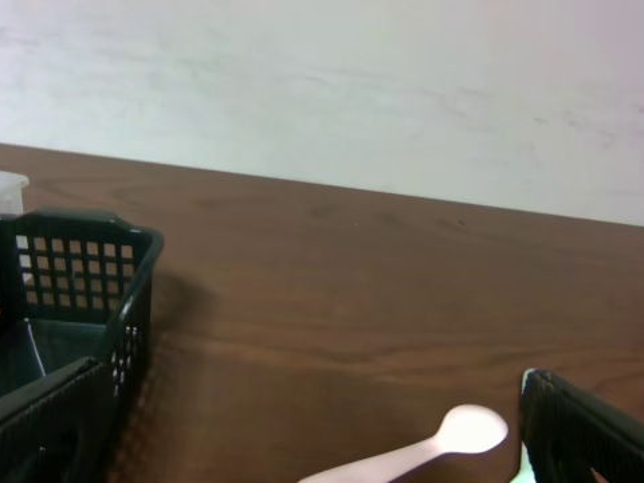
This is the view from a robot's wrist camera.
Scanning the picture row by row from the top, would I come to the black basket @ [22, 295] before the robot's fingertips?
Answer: Yes.
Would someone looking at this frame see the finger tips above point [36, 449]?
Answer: Yes.
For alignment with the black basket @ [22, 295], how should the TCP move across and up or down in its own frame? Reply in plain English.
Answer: Aligning the claw with the black basket @ [22, 295] in the gripper frame takes 21.5 cm to the left and 9.8 cm down.
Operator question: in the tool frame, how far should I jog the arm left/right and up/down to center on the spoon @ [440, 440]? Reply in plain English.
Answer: Aligning the claw with the spoon @ [440, 440] in the gripper's frame takes 8.4 cm to the right and 16.9 cm down.
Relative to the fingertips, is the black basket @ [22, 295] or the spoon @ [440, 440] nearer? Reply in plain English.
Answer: Of the two candidates, the black basket @ [22, 295] and the spoon @ [440, 440], the one nearest the TCP is the spoon.
